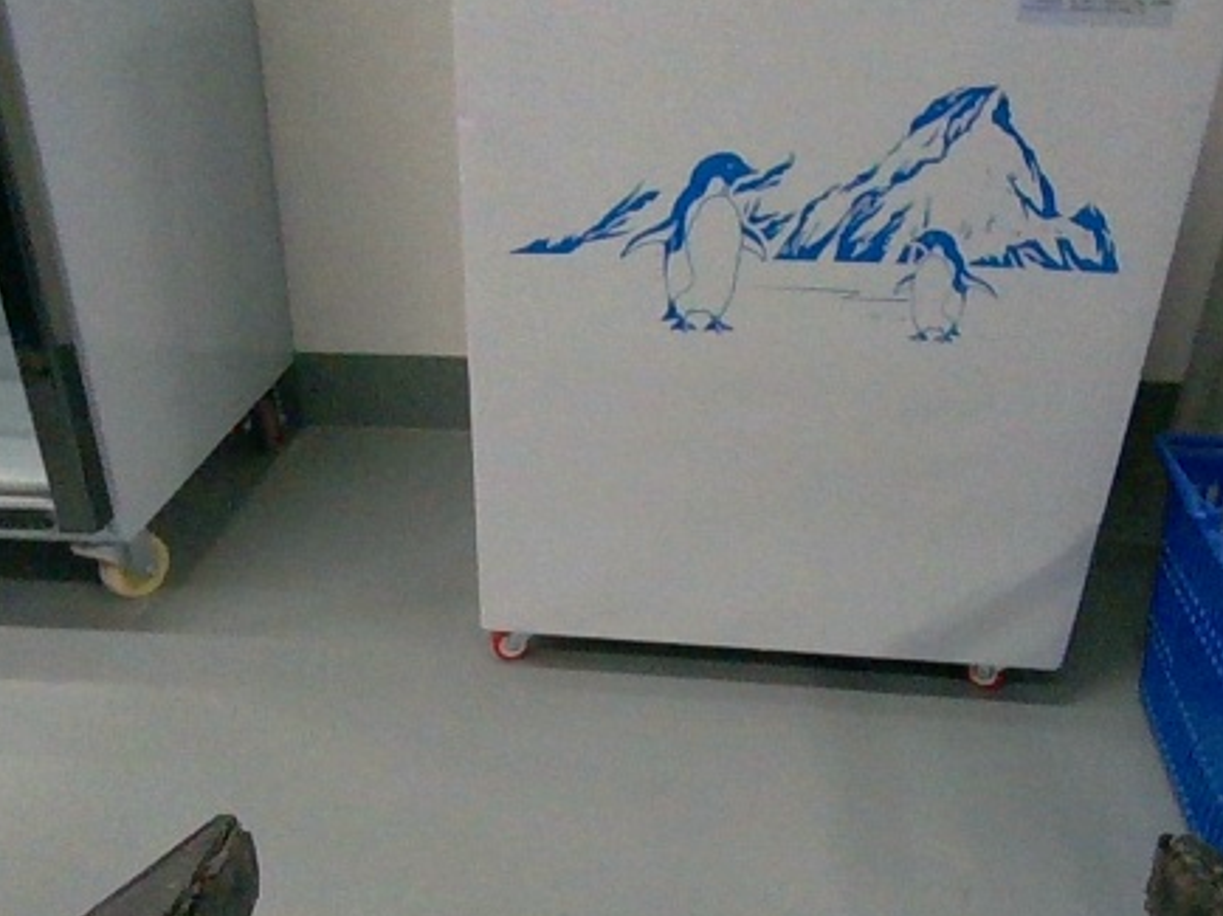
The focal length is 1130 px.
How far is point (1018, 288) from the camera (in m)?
0.802
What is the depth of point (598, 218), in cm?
80.8
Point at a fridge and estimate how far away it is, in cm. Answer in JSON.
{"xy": [821, 212], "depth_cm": 78.9}
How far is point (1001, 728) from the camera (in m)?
0.935
